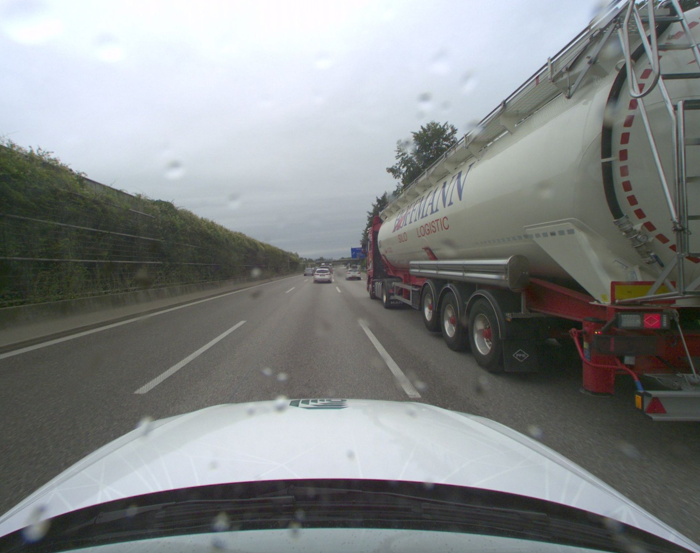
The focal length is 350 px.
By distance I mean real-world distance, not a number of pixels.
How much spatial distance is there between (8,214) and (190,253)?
10872mm

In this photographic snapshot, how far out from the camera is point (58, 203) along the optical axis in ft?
29.0

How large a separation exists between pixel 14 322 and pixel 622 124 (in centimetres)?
1028

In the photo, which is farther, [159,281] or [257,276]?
[257,276]

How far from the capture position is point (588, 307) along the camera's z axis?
162 inches

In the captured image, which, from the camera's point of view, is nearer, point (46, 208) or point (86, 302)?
point (46, 208)

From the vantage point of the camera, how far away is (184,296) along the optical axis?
1595 cm

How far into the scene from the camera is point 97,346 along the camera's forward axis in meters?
6.65

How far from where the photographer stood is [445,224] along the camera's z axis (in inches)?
266

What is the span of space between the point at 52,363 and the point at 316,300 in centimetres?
1124

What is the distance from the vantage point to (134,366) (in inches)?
207

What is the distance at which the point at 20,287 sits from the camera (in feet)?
25.3

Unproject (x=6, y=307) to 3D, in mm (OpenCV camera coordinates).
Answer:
(-7783, 695, 7151)

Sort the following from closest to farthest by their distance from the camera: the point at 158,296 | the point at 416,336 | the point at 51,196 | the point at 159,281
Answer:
1. the point at 416,336
2. the point at 51,196
3. the point at 158,296
4. the point at 159,281

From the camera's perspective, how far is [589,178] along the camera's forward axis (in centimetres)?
325

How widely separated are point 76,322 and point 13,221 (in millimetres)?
2855

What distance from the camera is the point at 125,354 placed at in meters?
5.93

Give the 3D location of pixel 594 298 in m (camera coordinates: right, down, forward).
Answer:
(2.57, 0.23, 4.02)

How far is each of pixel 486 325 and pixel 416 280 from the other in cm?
568

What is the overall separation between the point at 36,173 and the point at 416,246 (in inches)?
384

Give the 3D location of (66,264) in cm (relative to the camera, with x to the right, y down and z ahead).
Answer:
(-809, -34, 916)

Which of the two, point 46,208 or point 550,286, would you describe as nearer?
point 550,286

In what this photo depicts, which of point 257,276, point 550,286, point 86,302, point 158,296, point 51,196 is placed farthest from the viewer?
point 257,276
